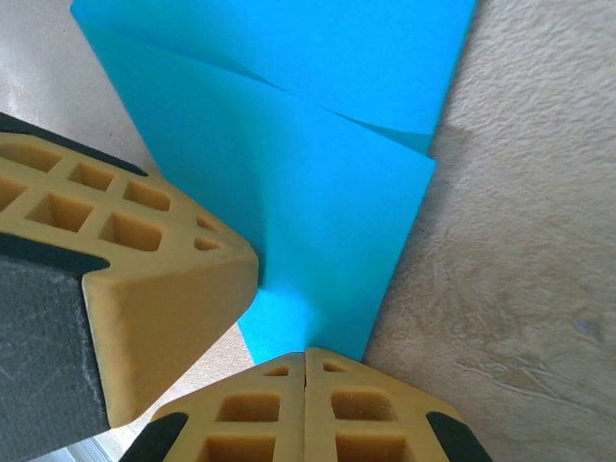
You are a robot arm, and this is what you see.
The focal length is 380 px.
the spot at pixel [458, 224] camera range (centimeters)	6
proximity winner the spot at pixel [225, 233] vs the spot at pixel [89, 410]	spot at pixel [89, 410]
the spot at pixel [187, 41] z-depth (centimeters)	8
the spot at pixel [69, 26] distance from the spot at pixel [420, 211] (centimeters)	11
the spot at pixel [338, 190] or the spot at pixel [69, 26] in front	spot at pixel [338, 190]
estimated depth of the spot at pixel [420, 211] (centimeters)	6
